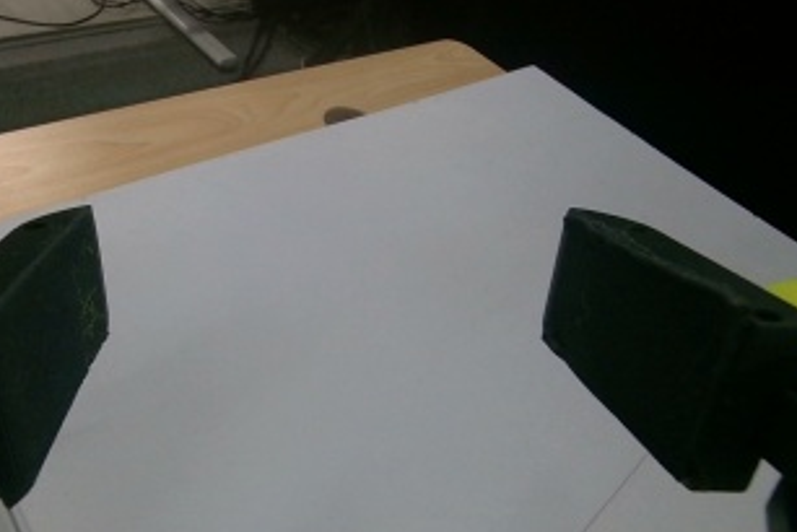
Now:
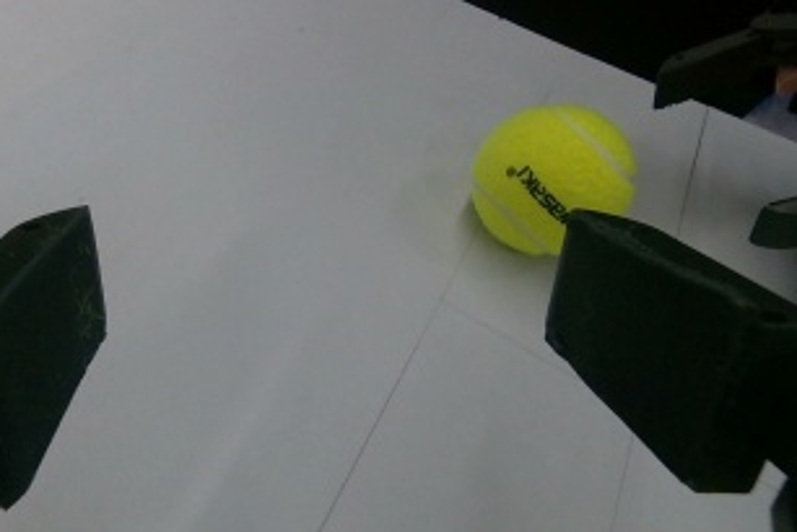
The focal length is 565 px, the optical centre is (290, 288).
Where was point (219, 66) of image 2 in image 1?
[549, 190]
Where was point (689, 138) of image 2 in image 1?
out of view
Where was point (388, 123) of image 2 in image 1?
hidden
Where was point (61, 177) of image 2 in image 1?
[455, 228]
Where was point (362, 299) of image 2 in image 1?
hidden
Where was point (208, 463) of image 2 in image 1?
[550, 422]
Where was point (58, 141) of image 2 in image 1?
[452, 206]
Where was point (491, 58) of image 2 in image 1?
[745, 243]
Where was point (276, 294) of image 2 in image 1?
hidden
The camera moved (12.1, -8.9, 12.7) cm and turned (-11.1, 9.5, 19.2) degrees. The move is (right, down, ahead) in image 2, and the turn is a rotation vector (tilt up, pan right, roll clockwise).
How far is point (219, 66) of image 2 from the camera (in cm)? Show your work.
Same point in image 1: (549, 190)
Lens distortion: small
With the camera's turn undone = (549, 190) rotated by (11.1, -9.5, -19.2) degrees = (393, 15)
Shift in x = 393 - 219 = 174 px
Pixels from centre = 393 - 290 = 103 px
Depth = (focal length * move right - pixels from centre * move ahead) / shift = (565 * 12.1 - 103 * 12.7) / 174 = (6836.5 - 1308.1) / 174 = 5528.4 / 174 = 31.8 cm
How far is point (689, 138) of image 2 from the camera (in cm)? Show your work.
Same point in image 1: out of view, so can't triangulate
Depth ≈ 34.9 cm
